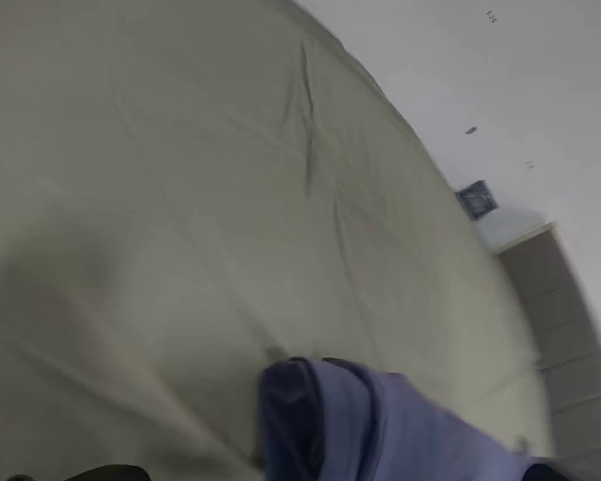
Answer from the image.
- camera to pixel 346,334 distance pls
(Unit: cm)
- Approx. 20.5 cm
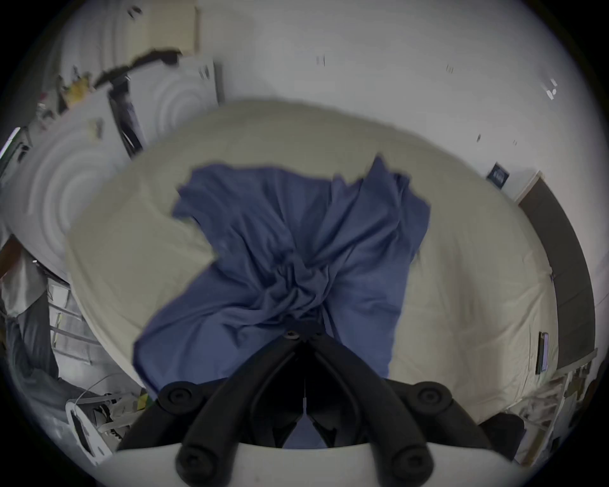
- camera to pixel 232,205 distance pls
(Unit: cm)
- Approx. 27.4 cm
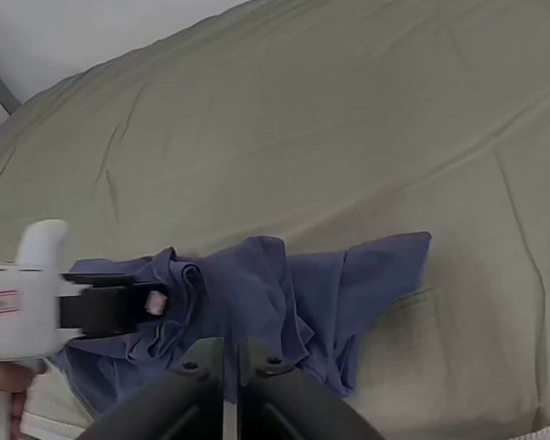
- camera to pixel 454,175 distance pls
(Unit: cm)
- Approx. 39.7 cm
